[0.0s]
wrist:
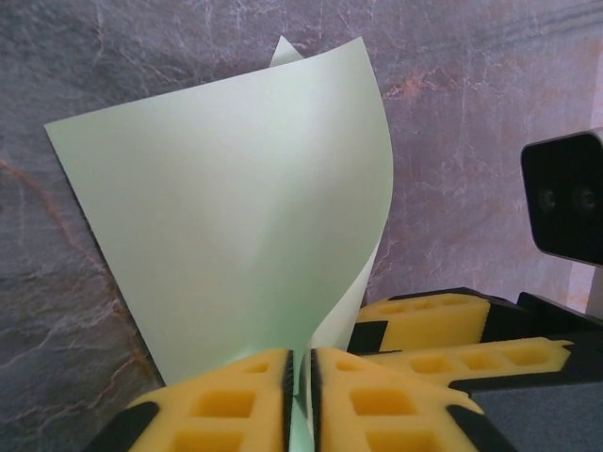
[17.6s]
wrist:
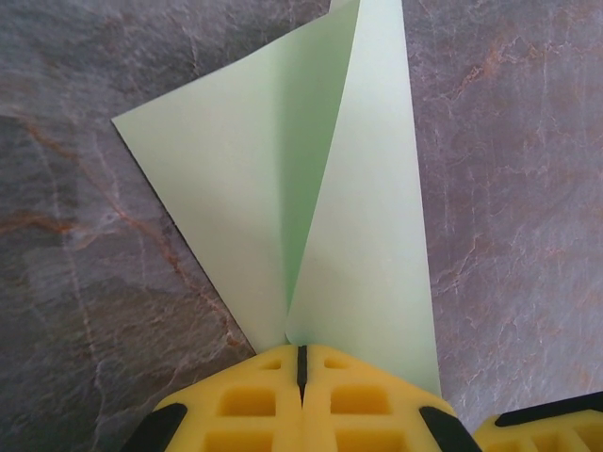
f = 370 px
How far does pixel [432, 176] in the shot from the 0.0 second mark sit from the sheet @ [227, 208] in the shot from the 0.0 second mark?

approximately 127 mm

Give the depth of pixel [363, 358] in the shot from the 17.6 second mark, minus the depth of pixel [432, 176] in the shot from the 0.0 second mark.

-81 mm

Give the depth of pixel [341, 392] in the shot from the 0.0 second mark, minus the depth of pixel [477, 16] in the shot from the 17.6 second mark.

-73 mm

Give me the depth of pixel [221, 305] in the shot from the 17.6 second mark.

approximately 82 mm

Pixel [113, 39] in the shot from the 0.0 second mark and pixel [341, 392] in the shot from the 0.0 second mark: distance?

approximately 85 mm

